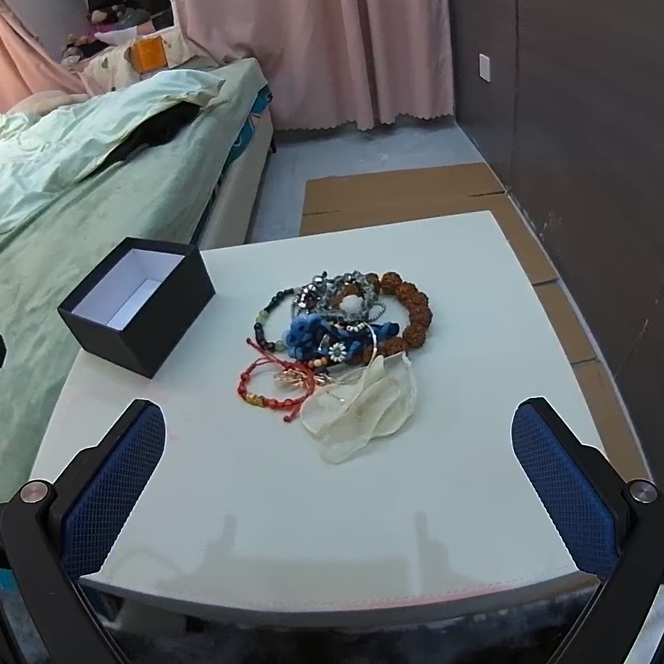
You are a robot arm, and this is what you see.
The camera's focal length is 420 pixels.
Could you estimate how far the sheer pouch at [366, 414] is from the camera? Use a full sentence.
The estimated depth of the sheer pouch at [366, 414] from the camera is 26.5cm.
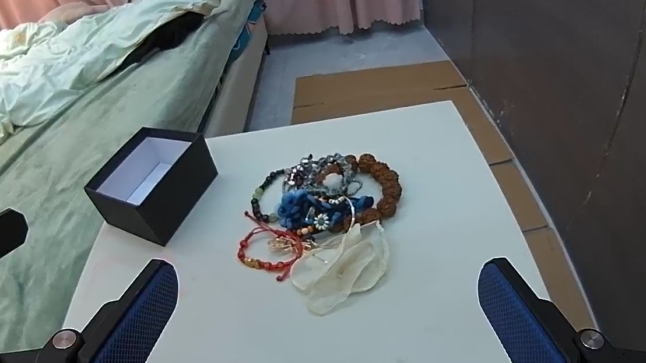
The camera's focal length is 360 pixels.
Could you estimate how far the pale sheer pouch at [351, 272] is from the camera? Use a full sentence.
The estimated depth of the pale sheer pouch at [351, 272] from the camera is 26.9cm.
